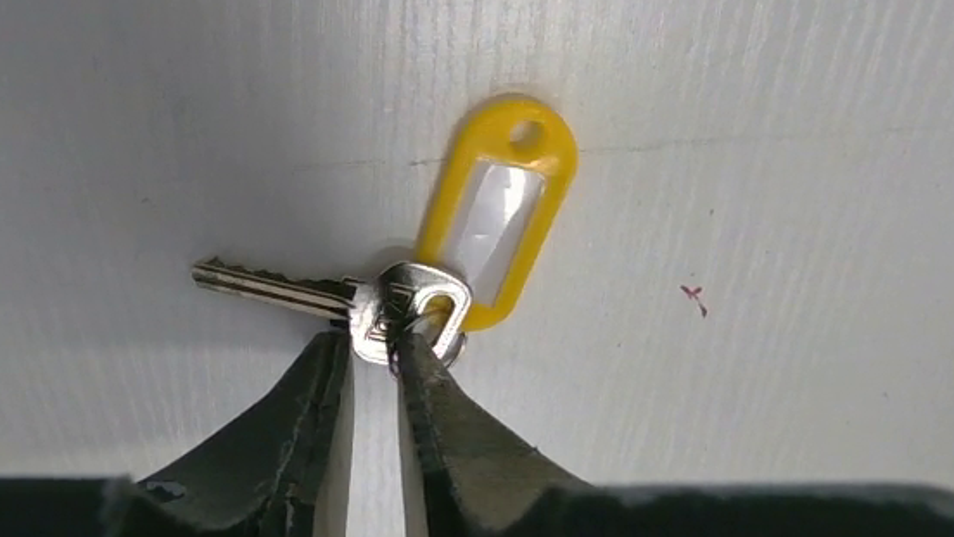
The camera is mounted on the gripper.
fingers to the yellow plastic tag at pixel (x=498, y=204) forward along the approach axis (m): 0.017
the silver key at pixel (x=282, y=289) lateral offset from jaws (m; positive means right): -0.018
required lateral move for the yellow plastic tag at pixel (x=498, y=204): right
